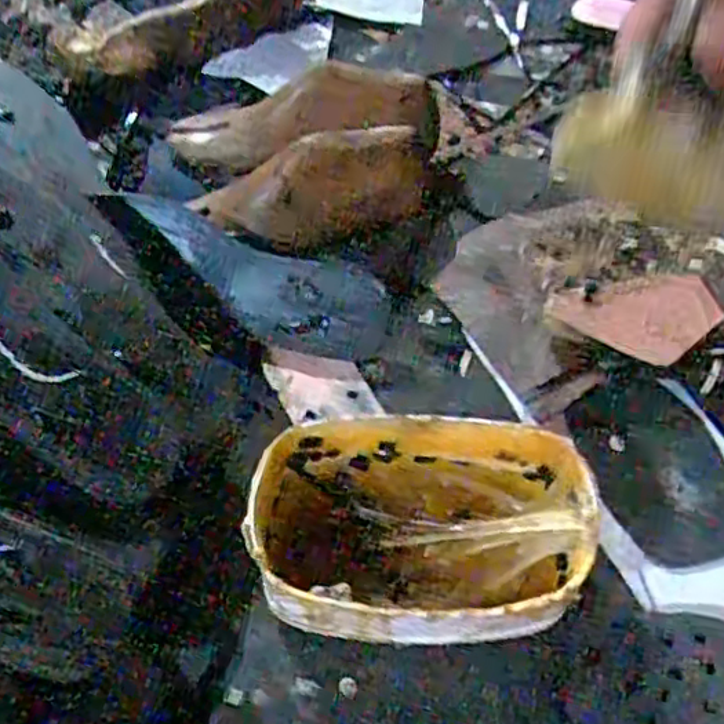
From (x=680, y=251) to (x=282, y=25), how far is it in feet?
1.42

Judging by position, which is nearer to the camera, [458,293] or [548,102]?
[458,293]

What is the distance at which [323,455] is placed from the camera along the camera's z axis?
0.52 m

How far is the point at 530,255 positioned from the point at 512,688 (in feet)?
1.12

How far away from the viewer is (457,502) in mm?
533

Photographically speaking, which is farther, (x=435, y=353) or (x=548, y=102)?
(x=548, y=102)

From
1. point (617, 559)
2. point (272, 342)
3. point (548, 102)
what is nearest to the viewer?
point (617, 559)

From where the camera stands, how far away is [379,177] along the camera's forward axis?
2.122 ft

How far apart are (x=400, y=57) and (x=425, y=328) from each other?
368 millimetres

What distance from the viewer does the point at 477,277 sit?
64.7 cm

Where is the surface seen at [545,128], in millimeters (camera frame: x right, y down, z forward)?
(179, -228, 795)

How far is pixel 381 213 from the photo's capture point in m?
0.66

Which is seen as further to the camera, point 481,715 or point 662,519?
point 662,519

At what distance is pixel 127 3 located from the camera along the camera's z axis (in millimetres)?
851

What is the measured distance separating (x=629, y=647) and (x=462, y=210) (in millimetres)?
358

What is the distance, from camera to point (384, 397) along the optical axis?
603mm

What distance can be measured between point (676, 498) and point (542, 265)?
0.708 feet

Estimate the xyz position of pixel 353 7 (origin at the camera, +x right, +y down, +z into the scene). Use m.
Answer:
(-0.010, -0.382, 0.872)

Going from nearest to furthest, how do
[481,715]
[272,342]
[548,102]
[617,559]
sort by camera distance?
1. [481,715]
2. [617,559]
3. [272,342]
4. [548,102]

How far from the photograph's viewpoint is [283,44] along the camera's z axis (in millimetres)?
795

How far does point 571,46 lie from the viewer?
2.739ft

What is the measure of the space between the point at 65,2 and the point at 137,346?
0.49m

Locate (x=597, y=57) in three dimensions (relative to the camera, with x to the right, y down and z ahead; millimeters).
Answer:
(243, -315, 845)
